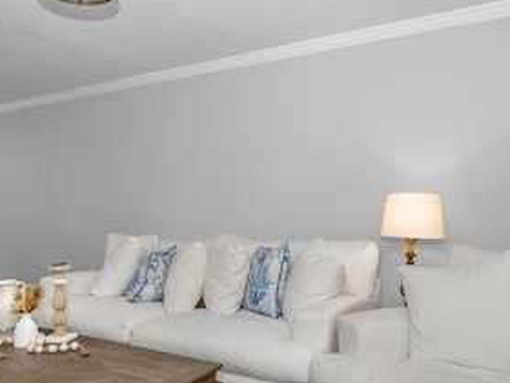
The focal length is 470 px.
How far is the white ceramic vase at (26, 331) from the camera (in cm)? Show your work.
Edges: (27, 313), (27, 349)
Physical size ≈ 16.7 cm
Apparent size = 349 − 313 = 36 px
Distance = focal length × physical size / apparent size = 470 × 16.7 / 36 = 218.0 cm
